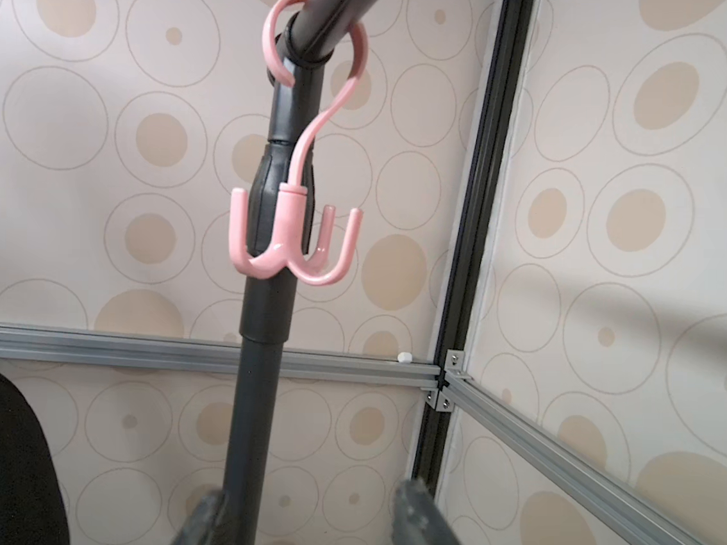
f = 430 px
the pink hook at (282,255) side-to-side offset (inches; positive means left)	0.6
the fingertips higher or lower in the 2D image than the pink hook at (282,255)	lower
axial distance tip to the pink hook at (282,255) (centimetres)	10.6
